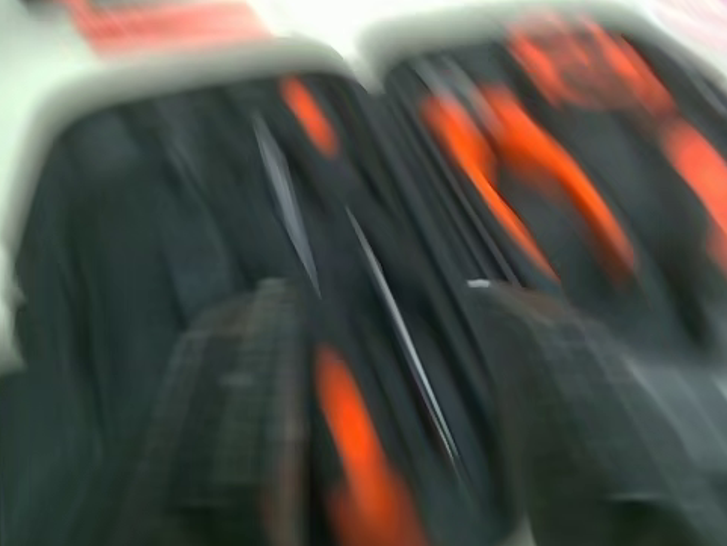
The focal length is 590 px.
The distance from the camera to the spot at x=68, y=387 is 172 millimetres.
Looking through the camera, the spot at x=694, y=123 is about 247 millimetres away.
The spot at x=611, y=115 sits 245 millimetres from the camera.
